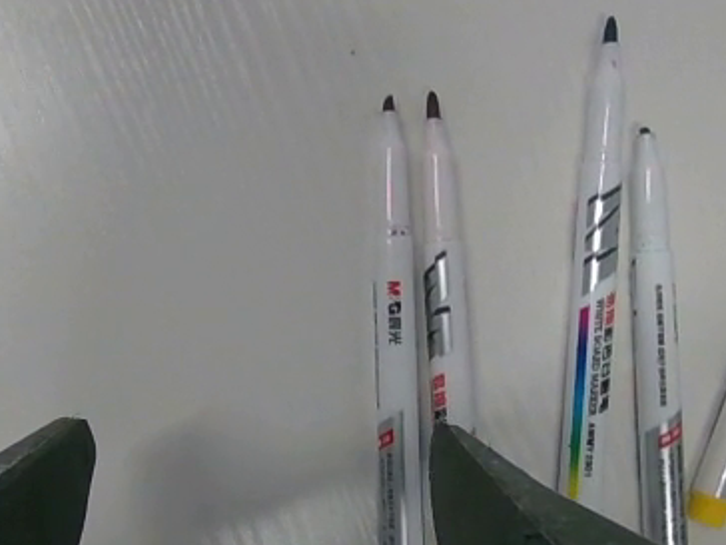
Q1. In a 1x2 grid whose cells are indexed by increasing x, which cell contains the yellow cap @ (711, 510), column 1 or column 0?
A1. column 1

Q2. Which side edge, right or left, could the yellow cap @ (711, 510) reach only after the longer sideways trip?
A2. left

